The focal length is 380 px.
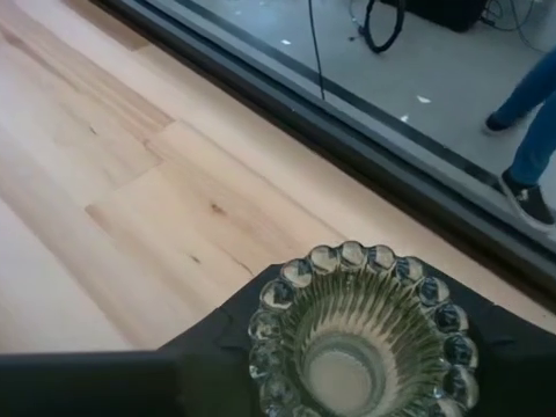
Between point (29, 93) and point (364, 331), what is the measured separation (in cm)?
25.6

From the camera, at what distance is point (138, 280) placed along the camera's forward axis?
169mm

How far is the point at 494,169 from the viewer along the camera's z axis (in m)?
1.370

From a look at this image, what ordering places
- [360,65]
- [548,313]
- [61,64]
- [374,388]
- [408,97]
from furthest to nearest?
[360,65] > [408,97] > [61,64] > [548,313] > [374,388]

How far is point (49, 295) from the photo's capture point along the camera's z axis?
16.4 cm

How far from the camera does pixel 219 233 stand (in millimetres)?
185

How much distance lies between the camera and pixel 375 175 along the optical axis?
19.6 cm

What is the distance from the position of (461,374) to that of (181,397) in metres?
0.053

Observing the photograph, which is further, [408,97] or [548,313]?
[408,97]

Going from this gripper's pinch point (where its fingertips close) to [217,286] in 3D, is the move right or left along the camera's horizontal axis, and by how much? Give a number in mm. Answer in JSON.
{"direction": "left", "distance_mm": 47}

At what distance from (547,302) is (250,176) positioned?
15.8 cm

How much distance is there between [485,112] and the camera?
1.566m

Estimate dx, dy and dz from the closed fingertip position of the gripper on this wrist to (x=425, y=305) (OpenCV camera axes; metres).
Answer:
(0.012, 0.002, -0.029)

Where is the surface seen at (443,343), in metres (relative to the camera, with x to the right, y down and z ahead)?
(0.033, 0.027, 0.071)

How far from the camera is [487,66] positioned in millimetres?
1773

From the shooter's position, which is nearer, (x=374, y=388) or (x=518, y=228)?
(x=374, y=388)

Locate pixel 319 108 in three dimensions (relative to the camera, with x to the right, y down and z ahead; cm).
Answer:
(2.4, -5.8, 21.7)

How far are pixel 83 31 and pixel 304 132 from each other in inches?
7.40

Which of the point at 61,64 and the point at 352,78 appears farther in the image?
the point at 352,78

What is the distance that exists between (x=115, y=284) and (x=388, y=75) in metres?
1.755

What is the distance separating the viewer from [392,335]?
7.0cm

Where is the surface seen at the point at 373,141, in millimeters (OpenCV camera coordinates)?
(53, -36, 201)

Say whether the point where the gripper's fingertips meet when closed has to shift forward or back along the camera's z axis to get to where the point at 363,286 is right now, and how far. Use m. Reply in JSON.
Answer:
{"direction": "back", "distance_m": 0.036}

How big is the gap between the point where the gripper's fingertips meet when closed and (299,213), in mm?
86

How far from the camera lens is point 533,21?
2.035 metres

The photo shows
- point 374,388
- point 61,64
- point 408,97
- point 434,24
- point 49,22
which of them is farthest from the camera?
point 434,24

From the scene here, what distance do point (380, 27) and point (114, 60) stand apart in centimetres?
192.6
